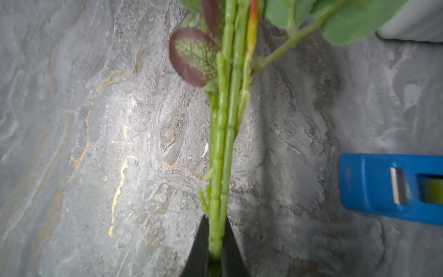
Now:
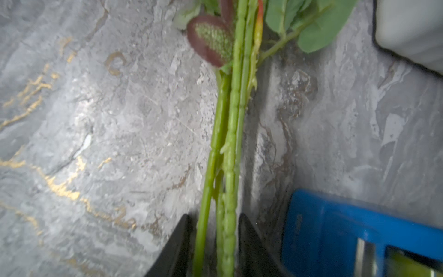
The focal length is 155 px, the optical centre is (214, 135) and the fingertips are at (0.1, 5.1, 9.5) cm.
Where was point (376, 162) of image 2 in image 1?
[403, 124]
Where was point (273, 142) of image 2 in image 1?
[316, 125]
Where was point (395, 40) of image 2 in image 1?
[396, 31]
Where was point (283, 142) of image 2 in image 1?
[324, 124]
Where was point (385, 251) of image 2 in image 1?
[417, 177]
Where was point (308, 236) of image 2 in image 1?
[356, 179]
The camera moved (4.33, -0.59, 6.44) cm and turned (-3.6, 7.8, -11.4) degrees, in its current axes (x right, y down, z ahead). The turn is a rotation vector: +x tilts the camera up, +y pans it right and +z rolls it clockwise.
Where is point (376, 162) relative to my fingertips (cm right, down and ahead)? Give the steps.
Match in image 1: (403, 124)
Lens distortion: small
With the camera's turn undone = (403, 124) rotated by (3.6, -7.8, 11.4) degrees = (357, 147)
Parallax in x = 357 − 376 = -19 px
Pixels from centre = 357 − 214 = 143 px
Depth = (focal length × move right − pixels from centre × move ahead) ÷ parallax = (155 × 4.33 − 143 × 6.44) ÷ (-19) = (671.15 − 920.92) ÷ (-19) = -249.77 ÷ (-19) = 13.1 cm
Right of the camera ≈ 13.7 cm
Down from the camera ≈ 2.1 cm
From the fingertips = (right, down, depth) − fingertips = (13.7, 2.1, 13.1) − (0.1, 5.1, 9.5) = (13.6, -3.0, 3.6) cm
Between the fingers? no
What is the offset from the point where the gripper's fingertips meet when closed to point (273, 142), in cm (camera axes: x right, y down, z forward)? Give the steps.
Match in image 1: (316, 125)
Lens distortion: small
With the camera's turn undone = (316, 125) rotated by (3.6, -7.8, 11.4) degrees = (289, 133)
Parallax in x = 289 − 273 = 16 px
Pixels from centre = 289 − 214 = 75 px
Depth = (focal length × move right − pixels from centre × move ahead) ÷ parallax = (155 × 4.33 − 75 × 6.44) ÷ 16 = (671.15 − 483) ÷ 16 = 188.15 ÷ 16 = 11.8 cm
Right of the camera = (x − centre x) × depth ÷ focal length = (273 − 214) × 11.8 ÷ 155 = 4.5 cm
Down from the camera = (y − centre y) × depth ÷ focal length = (142 − 135) × 11.8 ÷ 155 = 0.5 cm
From the fingertips = (right, down, depth) − fingertips = (4.5, 0.5, 11.8) − (0.1, 5.1, 9.5) = (4.4, -4.6, 2.3) cm
Between the fingers? no
